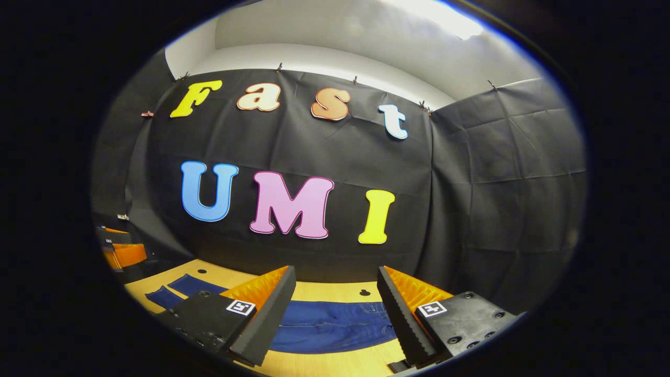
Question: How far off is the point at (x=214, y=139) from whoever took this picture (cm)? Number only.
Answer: 63.3

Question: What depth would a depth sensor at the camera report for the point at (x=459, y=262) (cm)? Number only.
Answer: 65.5

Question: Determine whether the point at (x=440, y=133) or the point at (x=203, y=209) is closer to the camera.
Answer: point at (x=203, y=209)

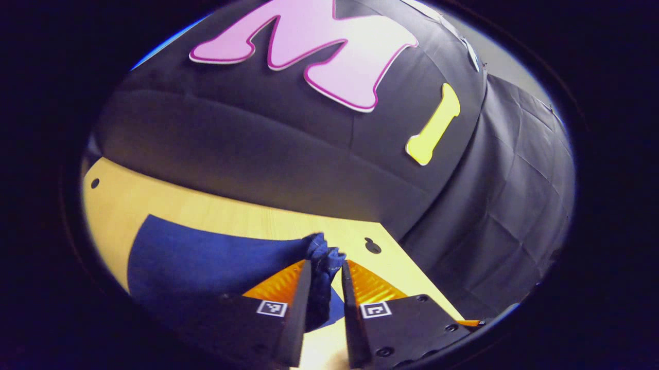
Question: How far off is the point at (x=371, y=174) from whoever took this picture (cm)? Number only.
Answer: 35.8

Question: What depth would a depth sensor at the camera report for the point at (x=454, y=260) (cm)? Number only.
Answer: 50.7

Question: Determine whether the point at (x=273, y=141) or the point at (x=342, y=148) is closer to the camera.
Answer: point at (x=273, y=141)

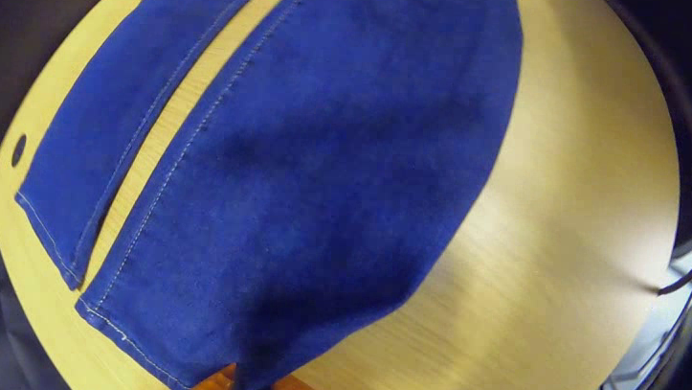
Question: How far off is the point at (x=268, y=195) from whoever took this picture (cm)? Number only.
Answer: 13.0

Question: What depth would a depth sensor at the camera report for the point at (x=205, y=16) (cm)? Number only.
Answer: 18.8

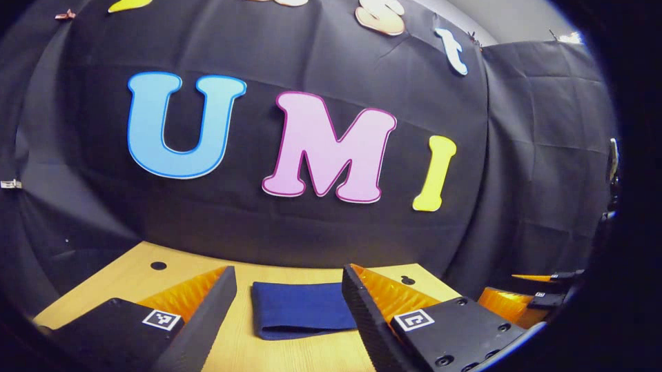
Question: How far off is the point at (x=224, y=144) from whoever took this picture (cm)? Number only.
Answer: 48.1

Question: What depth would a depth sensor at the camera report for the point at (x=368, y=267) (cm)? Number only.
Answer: 74.0

